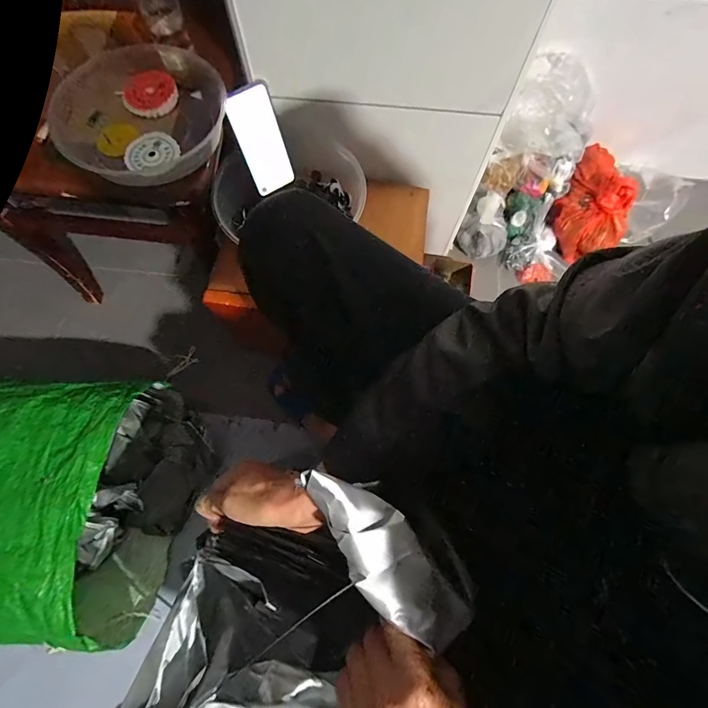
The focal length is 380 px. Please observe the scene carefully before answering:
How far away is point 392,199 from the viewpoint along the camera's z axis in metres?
0.691

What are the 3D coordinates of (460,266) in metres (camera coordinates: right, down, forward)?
(0.254, -0.209, 0.913)

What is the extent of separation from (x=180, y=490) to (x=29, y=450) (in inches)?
9.95

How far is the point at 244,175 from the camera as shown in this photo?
62.6cm

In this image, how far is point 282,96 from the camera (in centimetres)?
57.2

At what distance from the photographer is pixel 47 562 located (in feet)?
1.737

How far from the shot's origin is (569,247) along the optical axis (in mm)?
925

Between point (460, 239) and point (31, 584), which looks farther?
point (460, 239)

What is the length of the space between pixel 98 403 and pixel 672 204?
1.284m

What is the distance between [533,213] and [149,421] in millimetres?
948

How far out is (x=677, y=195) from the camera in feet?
2.959

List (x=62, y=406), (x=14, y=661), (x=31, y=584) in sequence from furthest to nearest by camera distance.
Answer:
(x=14, y=661) > (x=62, y=406) > (x=31, y=584)

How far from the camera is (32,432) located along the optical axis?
0.596 m

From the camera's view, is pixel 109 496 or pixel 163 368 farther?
pixel 163 368

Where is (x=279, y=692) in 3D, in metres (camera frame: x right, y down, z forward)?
(-0.059, 0.271, 0.305)

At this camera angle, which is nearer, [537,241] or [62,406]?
[62,406]

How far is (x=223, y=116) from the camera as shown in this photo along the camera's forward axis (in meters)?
0.558

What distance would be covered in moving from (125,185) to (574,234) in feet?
2.980

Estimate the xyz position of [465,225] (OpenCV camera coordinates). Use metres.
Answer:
(0.266, -0.308, 0.912)

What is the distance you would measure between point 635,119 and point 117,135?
1184mm

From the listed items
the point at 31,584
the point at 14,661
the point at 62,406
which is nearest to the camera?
the point at 31,584

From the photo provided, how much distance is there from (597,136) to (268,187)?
97.0 centimetres

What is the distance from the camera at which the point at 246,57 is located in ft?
1.742
